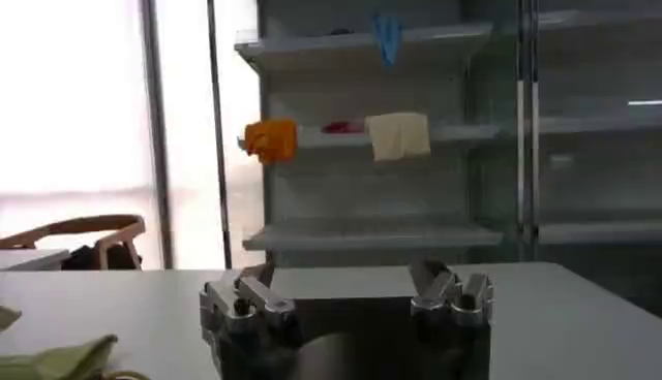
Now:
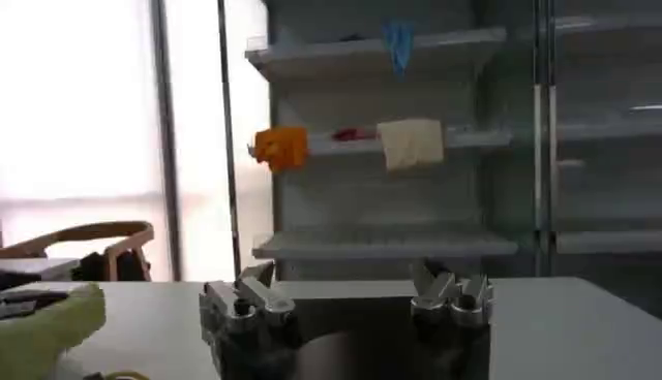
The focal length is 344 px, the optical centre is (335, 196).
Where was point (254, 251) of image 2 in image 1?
[245, 243]
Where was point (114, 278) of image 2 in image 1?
[105, 271]
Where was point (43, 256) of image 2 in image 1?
[33, 248]
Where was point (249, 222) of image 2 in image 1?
[240, 214]
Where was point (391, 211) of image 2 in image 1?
[380, 203]
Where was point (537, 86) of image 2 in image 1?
[520, 80]
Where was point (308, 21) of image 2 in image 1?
[299, 14]
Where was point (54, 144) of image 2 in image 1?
[42, 136]
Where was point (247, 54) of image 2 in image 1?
[237, 46]
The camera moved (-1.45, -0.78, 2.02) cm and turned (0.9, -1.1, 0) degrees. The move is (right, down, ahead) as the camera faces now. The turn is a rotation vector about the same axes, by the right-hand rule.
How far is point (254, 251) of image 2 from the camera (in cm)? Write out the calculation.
In image 1: (245, 243)
Lens distortion: small
Without the rotation = (245, 243) rotated by (-0.9, 1.1, 0) degrees = (252, 248)
Parallax in y = 248 - 251 = -3 px, too small to triangulate
Depth ≈ 122.1 cm
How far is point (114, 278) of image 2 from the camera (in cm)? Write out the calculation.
In image 1: (105, 271)
Lens distortion: small
Without the rotation = (105, 271) rotated by (-0.9, 1.1, 0) degrees = (114, 276)
Parallax in y = 276 - 278 = -2 px, too small to triangulate
Depth ≈ 148.3 cm
